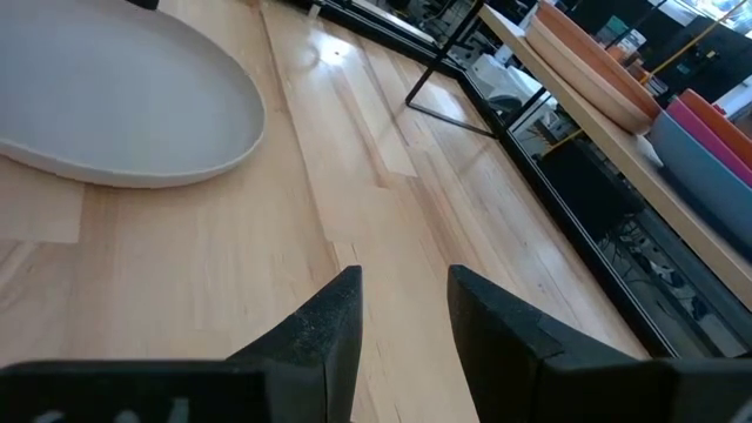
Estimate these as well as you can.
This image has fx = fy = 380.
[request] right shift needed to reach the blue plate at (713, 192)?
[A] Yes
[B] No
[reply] A
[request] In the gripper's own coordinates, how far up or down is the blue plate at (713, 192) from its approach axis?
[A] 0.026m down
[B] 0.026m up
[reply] A
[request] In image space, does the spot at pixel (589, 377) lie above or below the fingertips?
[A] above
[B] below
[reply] B
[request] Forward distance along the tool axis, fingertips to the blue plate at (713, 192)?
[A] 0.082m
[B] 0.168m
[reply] B
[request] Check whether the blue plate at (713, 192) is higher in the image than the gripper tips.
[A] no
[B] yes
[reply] B
